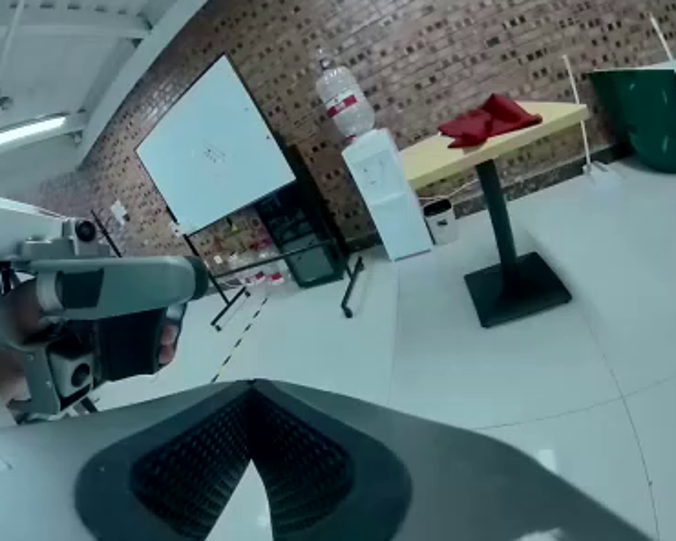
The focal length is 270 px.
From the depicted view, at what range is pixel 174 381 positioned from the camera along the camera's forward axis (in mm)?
1889

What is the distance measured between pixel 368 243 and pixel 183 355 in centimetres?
190.9

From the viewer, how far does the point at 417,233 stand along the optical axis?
189.1 cm

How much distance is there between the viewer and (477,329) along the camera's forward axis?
4.063 feet

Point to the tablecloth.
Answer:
(485, 121)

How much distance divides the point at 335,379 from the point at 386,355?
0.276 m

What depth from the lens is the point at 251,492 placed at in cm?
100.6

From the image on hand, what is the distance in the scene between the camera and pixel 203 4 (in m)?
1.464

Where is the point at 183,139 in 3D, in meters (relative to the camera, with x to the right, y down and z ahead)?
(-1.039, -0.927, 1.602)

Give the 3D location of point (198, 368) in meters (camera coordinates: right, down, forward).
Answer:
(-1.052, 0.797, 1.934)

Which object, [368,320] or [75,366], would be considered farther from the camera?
[368,320]

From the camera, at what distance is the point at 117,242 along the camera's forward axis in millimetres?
3222

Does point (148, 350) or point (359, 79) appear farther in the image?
point (359, 79)

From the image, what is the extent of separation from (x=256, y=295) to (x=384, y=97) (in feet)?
6.458

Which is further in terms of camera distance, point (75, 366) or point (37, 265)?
point (75, 366)

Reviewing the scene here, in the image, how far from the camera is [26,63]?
3.069ft

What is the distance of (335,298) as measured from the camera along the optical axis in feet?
6.480

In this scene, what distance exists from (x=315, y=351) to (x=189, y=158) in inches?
62.21
